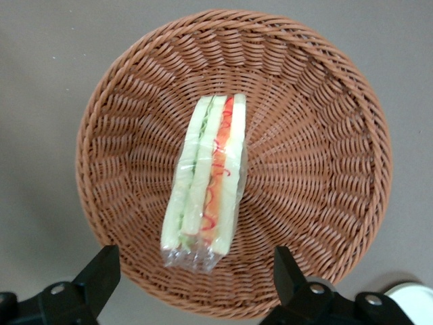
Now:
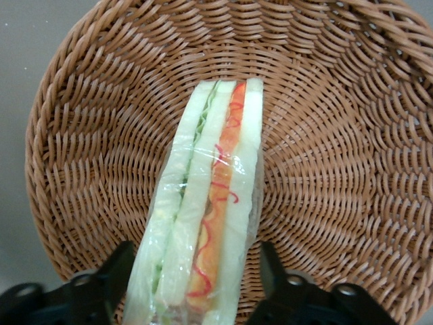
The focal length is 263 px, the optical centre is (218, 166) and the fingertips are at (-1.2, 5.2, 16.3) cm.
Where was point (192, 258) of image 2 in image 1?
[202, 209]
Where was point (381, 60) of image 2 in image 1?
[324, 80]
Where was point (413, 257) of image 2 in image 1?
[356, 216]
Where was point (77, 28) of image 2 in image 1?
[116, 62]
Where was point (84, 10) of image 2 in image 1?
[113, 47]
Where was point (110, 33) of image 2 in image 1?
[138, 65]
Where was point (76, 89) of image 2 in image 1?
[113, 104]
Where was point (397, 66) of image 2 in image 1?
[334, 84]
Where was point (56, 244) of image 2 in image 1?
[98, 219]
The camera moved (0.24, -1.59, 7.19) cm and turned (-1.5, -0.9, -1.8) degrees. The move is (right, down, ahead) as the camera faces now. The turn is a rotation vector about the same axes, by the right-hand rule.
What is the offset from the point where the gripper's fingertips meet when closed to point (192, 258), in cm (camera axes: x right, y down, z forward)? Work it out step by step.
In image 1: (202, 209)
Lens distortion: small
Without the rotation = (202, 209) rotated by (1.5, 0.9, 1.8) degrees = (205, 201)
Parallax in y = 201 - 258 = -57 px
Pixels from centre = 201 - 166 = 35 px
Depth = (focal length * move down - pixels from centre * move ahead) / parallax = (263 * (-1.59) - 35 * 7.19) / (-57) = (-418.17 - 251.65) / (-57) = -669.82 / (-57) = 11.8 cm
Right of the camera = (x - centre x) * depth / focal length = (192 - 218) * 11.8 / 263 = -1.2 cm
Down from the camera = (y - centre y) * depth / focal length = (258 - 166) * 11.8 / 263 = 4.1 cm
From the fingertips = (right, down, depth) - fingertips = (-1.2, 4.1, 11.8) - (-1.2, 5.2, 16.3) = (0.0, -1.1, -4.5) cm
Between the fingers? no
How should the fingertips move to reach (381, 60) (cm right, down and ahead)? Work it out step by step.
In image 1: (324, 80)
Lens distortion: small
Without the rotation = (324, 80) rotated by (1.5, 0.9, 1.8) degrees = (333, 75)
Parallax in x = 333 - 381 = -48 px
Pixels from centre = 333 - 218 = 115 px
Depth = (focal length * move right - pixels from centre * move ahead) / parallax = (263 * 0.24 - 115 * 7.19) / (-48) = (63.12 - 826.85) / (-48) = -763.73 / (-48) = 15.9 cm
Right of the camera = (x - centre x) * depth / focal length = (381 - 218) * 15.9 / 263 = 9.9 cm
Down from the camera = (y - centre y) * depth / focal length = (60 - 166) * 15.9 / 263 = -6.4 cm
From the fingertips = (right, down, depth) - fingertips = (9.9, -6.4, 15.9) - (-1.2, 5.2, 16.3) = (11.1, -11.6, -0.4) cm
Between the fingers? no
